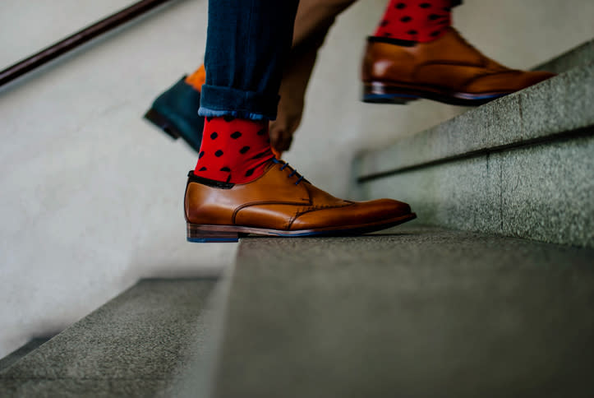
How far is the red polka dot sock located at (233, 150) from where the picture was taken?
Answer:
About 74.3 centimetres.
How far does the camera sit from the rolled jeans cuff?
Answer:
About 71.0 centimetres.
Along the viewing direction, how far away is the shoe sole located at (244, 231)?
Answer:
About 75.5 centimetres.
